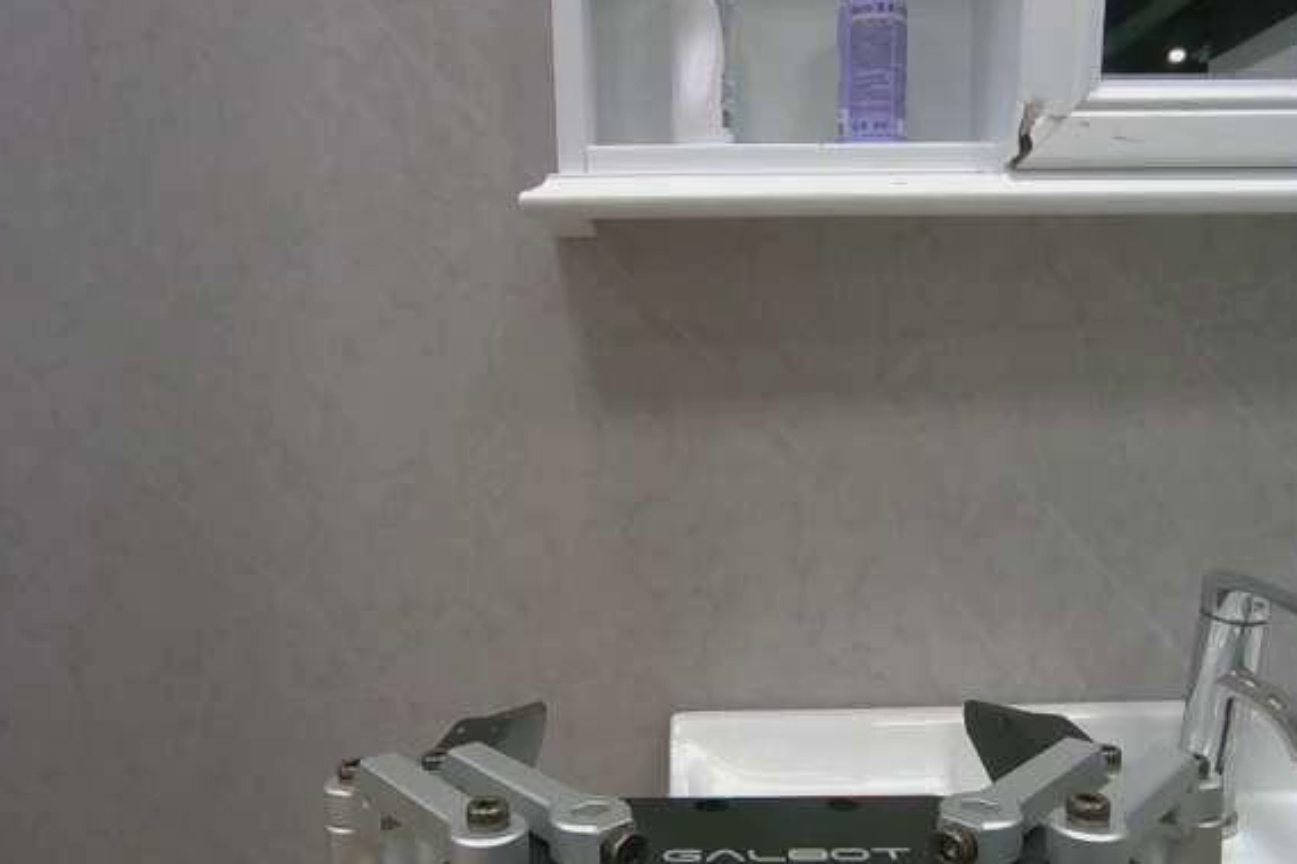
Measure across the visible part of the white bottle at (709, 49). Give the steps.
Real size: about 3.9 cm
Edge pixels: (673, 49), (735, 49)
Size in the image = 735 - 673 = 62 px
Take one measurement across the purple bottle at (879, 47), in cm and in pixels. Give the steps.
Real size: about 4.1 cm
Edge pixels: (839, 47), (906, 47)
Size in the image = 906 - 839 = 67 px
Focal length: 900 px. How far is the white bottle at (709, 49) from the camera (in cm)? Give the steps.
Distance from the camera = focal length * real size / size in the image = 900 * 3.9 / 62 = 56.6 cm
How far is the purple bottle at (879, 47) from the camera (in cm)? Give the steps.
Distance from the camera = focal length * real size / size in the image = 900 * 4.1 / 67 = 55.1 cm
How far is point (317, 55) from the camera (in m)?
0.632
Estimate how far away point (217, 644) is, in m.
0.712
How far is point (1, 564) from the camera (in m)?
0.698
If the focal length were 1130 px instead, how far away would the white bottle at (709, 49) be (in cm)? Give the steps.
Distance from the camera = focal length * real size / size in the image = 1130 * 3.9 / 62 = 71.1 cm
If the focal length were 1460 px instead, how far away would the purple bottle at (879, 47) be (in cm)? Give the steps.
Distance from the camera = focal length * real size / size in the image = 1460 * 4.1 / 67 = 89.3 cm
